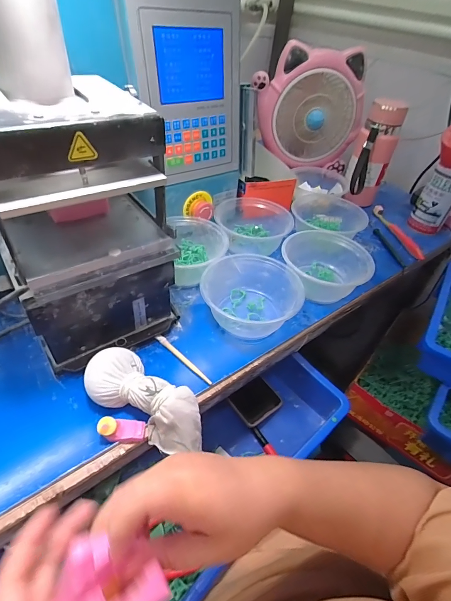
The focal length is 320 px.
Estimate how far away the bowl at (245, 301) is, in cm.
46.7
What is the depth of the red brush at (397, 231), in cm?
65.7
